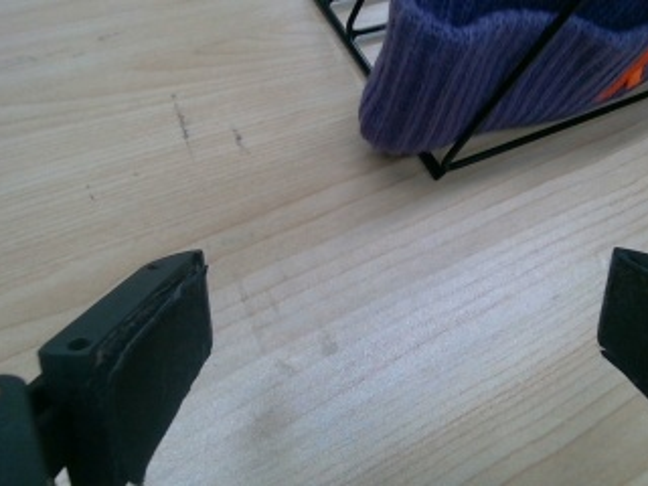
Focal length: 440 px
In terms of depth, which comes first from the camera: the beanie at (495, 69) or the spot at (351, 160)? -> the beanie at (495, 69)
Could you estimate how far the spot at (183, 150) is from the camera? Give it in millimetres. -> roughly 196mm
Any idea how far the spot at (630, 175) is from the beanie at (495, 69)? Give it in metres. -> roughly 0.093m
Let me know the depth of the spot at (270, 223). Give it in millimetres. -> roughly 177mm
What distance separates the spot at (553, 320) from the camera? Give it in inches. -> roughly 6.1in
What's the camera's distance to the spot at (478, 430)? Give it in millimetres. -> roughly 137mm
